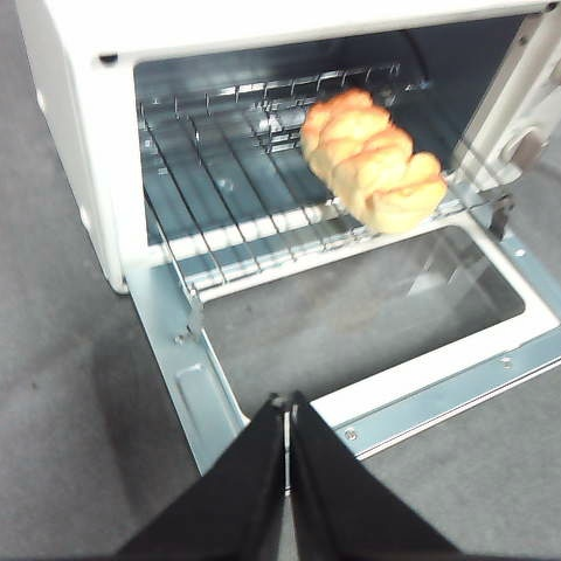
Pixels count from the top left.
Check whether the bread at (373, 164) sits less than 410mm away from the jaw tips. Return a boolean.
True
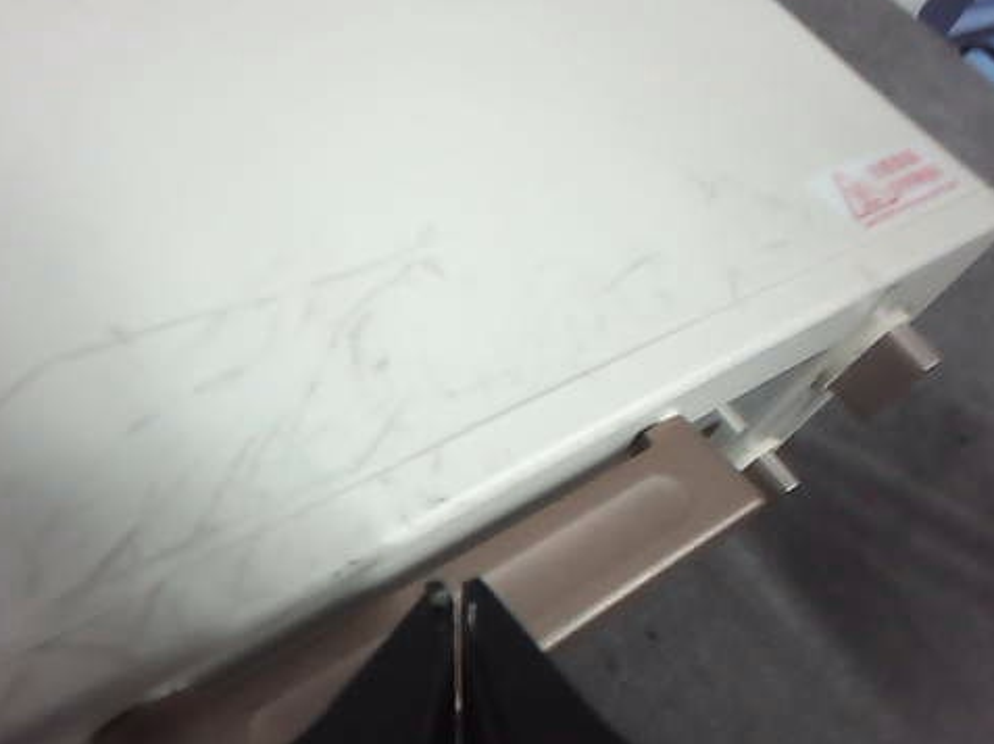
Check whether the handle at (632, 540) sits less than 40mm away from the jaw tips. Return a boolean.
False
